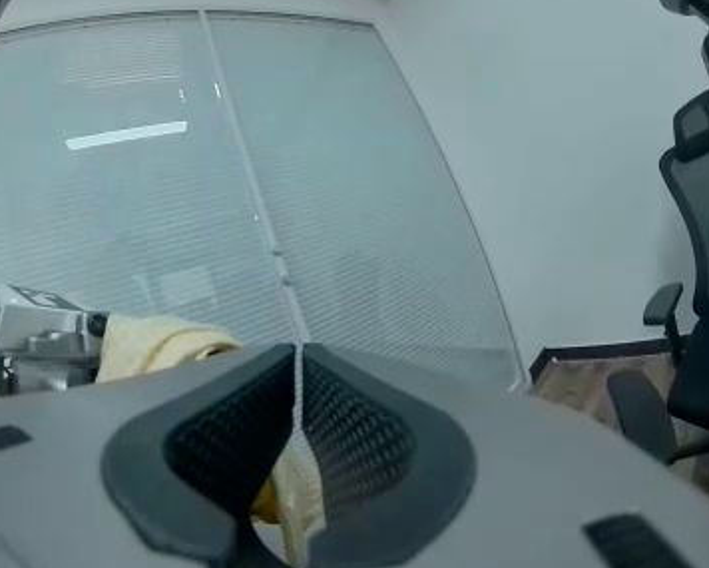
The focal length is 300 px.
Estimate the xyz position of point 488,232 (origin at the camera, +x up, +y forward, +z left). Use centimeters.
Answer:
(26.9, 168.6, -77.9)

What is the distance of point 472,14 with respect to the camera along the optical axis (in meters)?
1.242

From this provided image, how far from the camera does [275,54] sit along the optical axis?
1.111 metres

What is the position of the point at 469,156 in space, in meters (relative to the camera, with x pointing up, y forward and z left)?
(0.704, 1.614, -0.688)

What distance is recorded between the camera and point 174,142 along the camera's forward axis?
2.850 ft

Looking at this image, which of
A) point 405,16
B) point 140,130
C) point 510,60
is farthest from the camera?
point 405,16

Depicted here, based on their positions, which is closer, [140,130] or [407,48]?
[140,130]

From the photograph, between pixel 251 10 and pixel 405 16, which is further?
pixel 405 16

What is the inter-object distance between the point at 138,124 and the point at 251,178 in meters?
0.479

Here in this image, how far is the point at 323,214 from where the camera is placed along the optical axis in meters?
1.154

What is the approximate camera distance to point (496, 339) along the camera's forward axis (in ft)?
5.271

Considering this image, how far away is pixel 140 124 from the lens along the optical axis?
2.631ft

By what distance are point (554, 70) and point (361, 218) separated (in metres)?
1.213

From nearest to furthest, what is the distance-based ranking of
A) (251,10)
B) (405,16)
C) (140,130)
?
(140,130), (251,10), (405,16)

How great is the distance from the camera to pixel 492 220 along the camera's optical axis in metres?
1.644

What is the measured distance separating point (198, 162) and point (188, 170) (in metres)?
0.049

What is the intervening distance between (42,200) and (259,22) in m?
1.294

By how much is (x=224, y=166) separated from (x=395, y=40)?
4.939 feet

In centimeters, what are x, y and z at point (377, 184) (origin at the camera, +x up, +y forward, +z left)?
(44.3, 131.3, -11.2)

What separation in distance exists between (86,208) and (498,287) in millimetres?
1943

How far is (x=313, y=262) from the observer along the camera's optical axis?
111.4 centimetres

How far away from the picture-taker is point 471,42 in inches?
52.35

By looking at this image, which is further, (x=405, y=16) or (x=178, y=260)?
(x=405, y=16)
